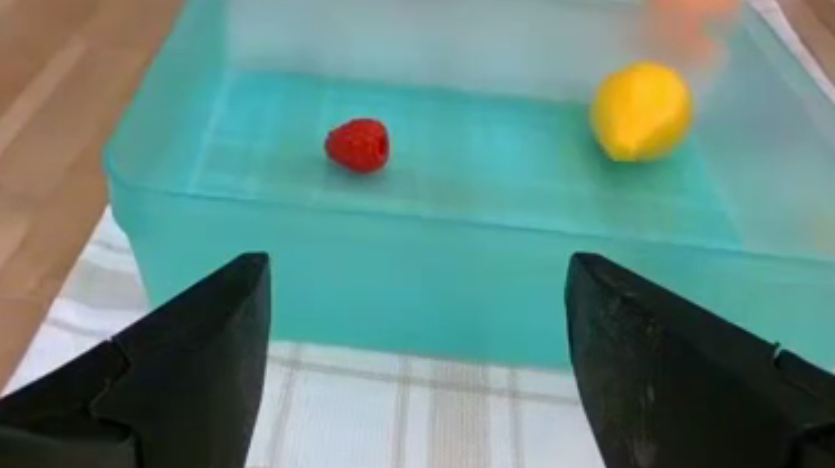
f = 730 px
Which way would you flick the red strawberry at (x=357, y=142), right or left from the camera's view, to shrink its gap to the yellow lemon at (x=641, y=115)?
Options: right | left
right
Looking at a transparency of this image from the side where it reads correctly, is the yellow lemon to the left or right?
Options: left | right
right
